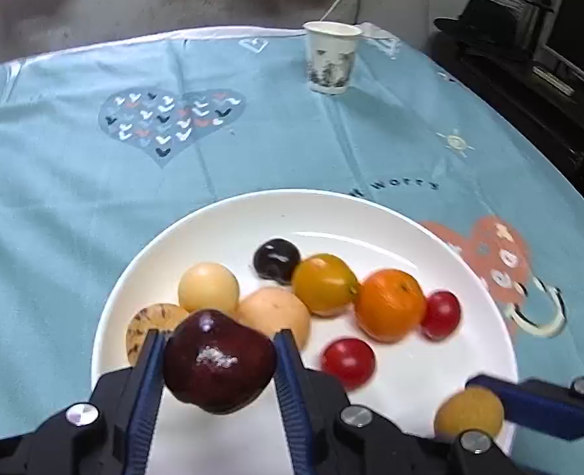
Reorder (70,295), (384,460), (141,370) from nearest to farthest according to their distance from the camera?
(384,460) < (141,370) < (70,295)

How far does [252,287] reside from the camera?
0.270m

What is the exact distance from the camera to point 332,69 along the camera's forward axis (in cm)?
47.0

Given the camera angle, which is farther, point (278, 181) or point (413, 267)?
point (278, 181)

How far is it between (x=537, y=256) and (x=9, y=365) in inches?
17.43

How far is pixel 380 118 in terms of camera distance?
1.512ft

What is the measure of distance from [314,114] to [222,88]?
0.388 feet

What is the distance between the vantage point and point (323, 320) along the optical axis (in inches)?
10.32

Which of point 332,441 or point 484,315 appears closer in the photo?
point 332,441

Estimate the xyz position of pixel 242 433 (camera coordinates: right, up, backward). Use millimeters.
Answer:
(-24, -108, -204)

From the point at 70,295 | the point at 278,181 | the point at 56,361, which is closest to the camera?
the point at 56,361

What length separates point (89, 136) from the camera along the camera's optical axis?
373mm

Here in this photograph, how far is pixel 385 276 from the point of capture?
245 mm

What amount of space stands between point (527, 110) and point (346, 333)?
104.3cm

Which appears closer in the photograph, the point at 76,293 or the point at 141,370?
the point at 141,370

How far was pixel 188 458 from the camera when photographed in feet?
0.611

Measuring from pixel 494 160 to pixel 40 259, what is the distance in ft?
1.537

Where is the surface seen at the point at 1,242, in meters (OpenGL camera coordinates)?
(-0.230, -0.004, -0.263)

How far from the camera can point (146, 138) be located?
0.383m

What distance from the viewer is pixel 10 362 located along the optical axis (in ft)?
0.664

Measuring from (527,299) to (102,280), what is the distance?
343 mm

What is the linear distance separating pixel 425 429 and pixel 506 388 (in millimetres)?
107

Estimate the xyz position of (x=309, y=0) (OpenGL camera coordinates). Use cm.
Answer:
(7.7, 69.0, -104.7)
